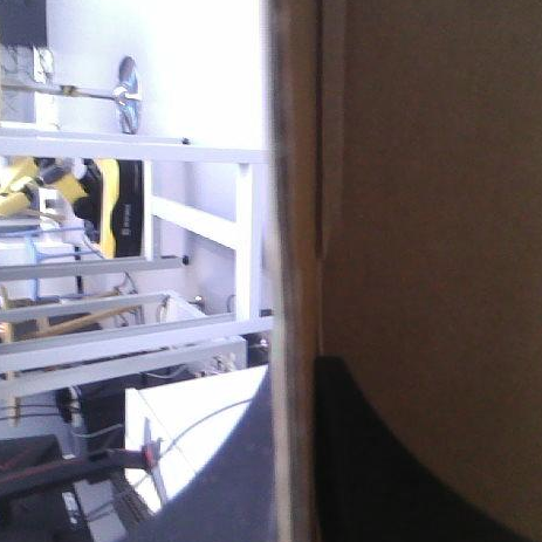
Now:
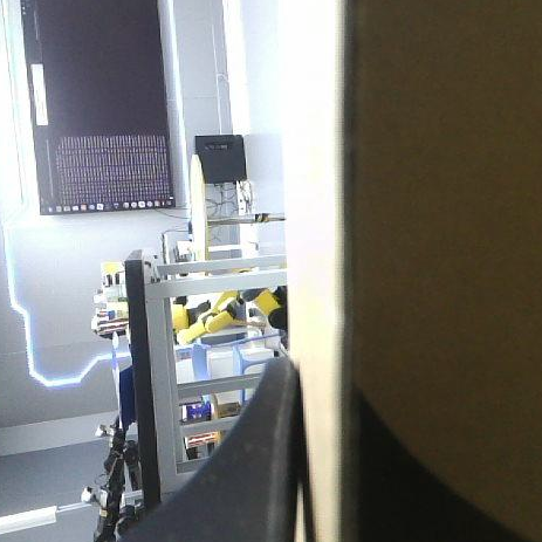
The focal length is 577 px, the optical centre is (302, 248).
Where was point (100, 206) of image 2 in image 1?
out of view
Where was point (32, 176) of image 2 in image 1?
out of view
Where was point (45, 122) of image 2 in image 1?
out of view
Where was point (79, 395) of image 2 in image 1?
out of view
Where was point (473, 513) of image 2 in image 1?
on the gripper
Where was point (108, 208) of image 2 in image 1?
out of view
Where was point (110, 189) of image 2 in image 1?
out of view
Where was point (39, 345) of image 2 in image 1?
out of view
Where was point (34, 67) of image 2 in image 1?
out of view
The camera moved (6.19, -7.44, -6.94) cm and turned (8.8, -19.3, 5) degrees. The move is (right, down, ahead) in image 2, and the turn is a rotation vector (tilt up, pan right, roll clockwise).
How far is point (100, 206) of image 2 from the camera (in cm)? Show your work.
Match in image 1: out of view, so can't triangulate
Estimated depth: about 459.7 cm
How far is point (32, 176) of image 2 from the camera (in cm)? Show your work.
Match in image 1: out of view, so can't triangulate
Estimated depth: about 450.0 cm
